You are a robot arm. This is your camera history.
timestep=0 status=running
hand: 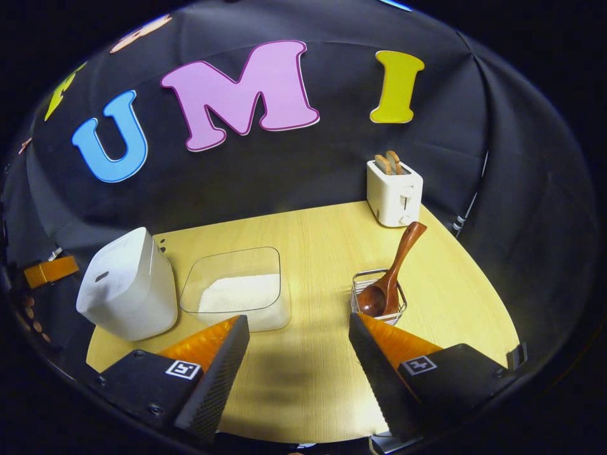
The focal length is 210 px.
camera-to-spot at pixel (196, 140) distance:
43.2 cm.
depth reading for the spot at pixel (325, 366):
26.9 cm.
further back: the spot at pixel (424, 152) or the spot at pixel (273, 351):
The spot at pixel (424, 152).
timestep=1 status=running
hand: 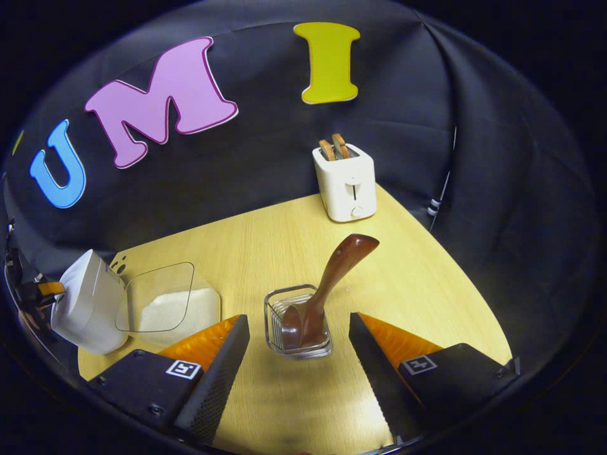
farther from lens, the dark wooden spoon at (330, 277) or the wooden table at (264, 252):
The wooden table.
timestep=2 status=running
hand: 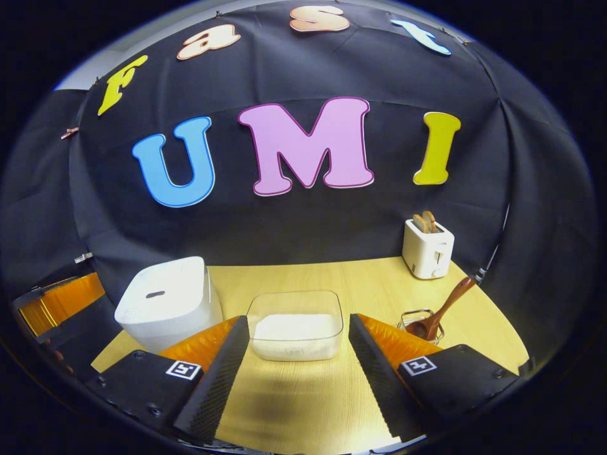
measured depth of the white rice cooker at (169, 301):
30.4 cm.
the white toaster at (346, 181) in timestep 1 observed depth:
42.3 cm.
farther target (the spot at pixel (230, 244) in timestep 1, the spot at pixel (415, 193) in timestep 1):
The spot at pixel (415, 193) in timestep 1.
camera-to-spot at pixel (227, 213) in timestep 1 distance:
63.7 cm.
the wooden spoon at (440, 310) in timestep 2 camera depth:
27.8 cm.
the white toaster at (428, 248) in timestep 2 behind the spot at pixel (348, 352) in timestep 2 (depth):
17.3 cm.
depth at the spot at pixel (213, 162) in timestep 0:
51.1 cm.
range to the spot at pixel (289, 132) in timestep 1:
48.3 cm.
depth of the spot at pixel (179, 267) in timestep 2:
45.1 cm.
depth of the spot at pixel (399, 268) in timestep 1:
35.5 cm.
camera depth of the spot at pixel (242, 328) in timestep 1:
12.2 cm.
